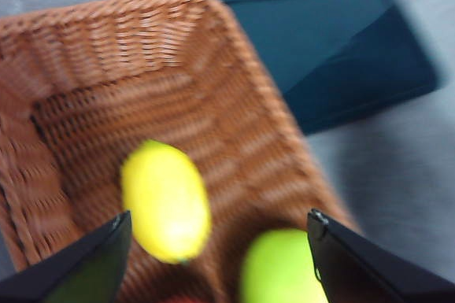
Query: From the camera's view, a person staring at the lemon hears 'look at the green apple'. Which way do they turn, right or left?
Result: right
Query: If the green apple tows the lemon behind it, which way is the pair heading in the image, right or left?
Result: right
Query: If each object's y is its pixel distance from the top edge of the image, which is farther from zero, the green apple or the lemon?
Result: the green apple
